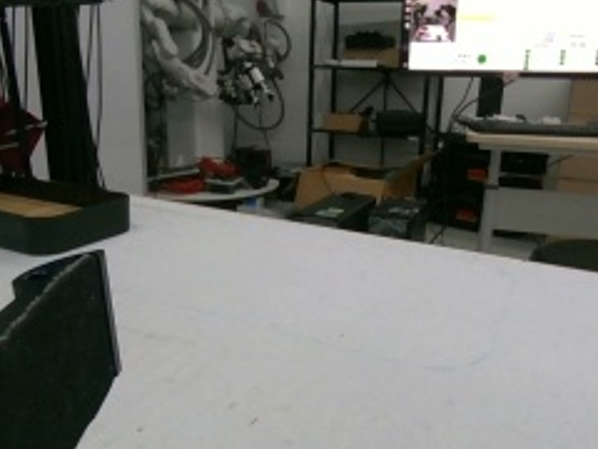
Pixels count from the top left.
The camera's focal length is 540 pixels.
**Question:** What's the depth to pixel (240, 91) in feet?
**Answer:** Looks like 10.2 ft.

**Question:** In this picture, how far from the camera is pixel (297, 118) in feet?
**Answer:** Roughly 11.7 ft from the viewpoint.

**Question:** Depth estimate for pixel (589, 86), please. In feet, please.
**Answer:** I'd say 7.3 ft.

